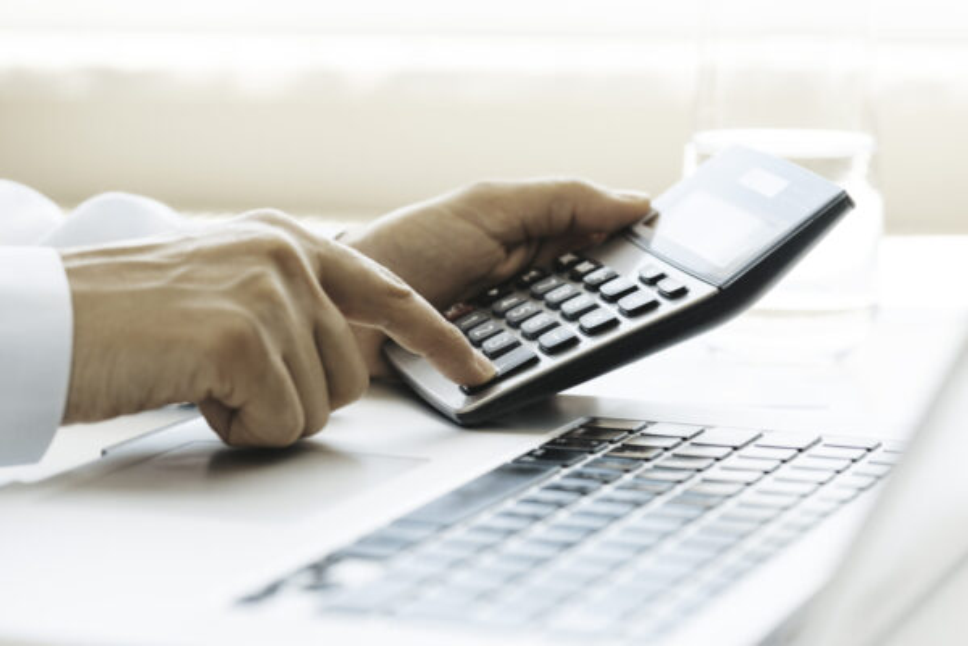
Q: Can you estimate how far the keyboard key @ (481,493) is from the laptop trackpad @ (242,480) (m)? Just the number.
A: 0.089
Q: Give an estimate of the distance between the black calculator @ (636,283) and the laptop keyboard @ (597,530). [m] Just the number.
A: 0.211
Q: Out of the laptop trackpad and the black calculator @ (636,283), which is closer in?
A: laptop trackpad
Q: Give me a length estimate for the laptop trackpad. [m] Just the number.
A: 0.116
